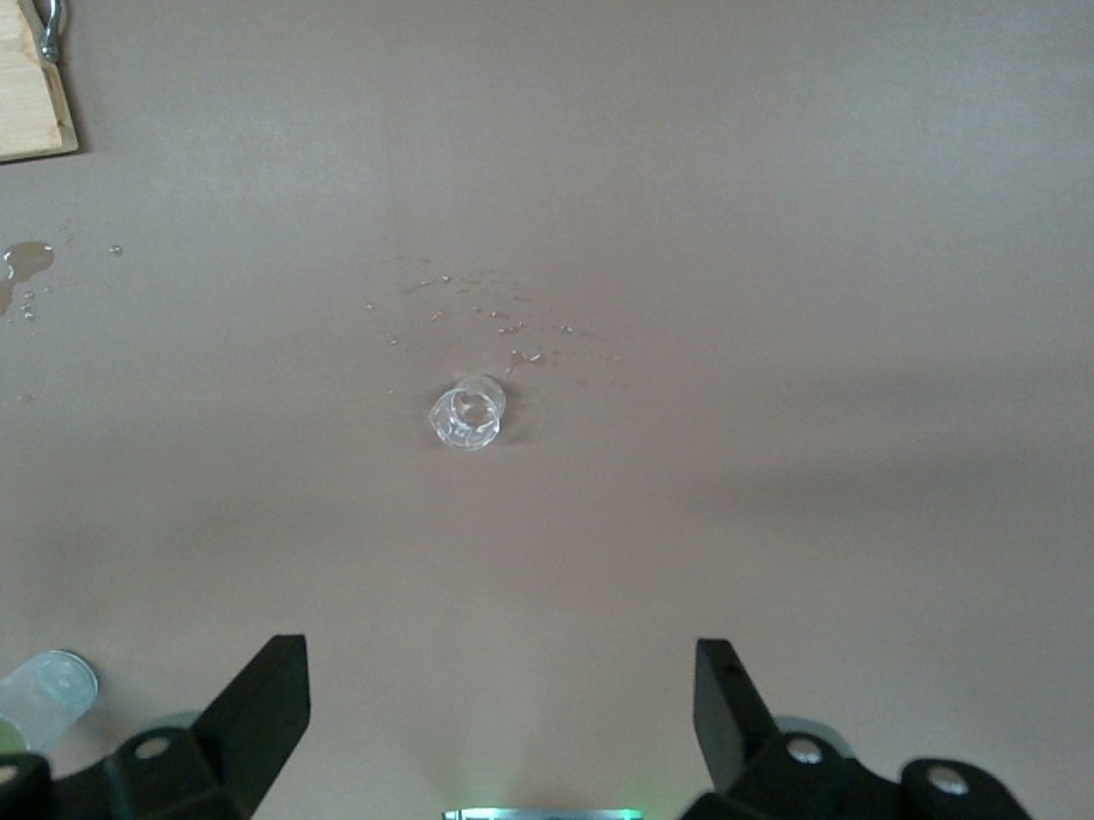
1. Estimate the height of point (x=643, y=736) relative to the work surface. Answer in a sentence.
Point (x=643, y=736) is 0.0 inches above the work surface.
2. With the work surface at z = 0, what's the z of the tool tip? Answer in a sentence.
The tool tip's height over the work surface is 14.8 inches.
